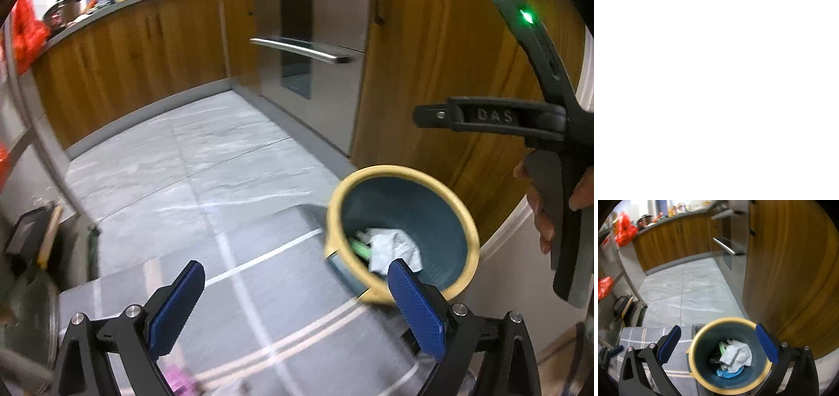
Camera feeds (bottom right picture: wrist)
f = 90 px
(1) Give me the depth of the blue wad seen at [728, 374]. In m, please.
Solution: I'd say 0.335 metres.
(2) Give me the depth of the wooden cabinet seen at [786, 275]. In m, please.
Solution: I'd say 0.188 metres.
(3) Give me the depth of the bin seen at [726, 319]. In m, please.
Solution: I'd say 0.319 metres.
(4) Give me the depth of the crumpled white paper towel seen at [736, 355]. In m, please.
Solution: I'd say 0.345 metres.
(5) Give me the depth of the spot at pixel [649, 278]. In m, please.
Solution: I'd say 1.181 metres.
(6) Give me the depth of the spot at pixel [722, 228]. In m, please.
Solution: I'd say 0.542 metres.
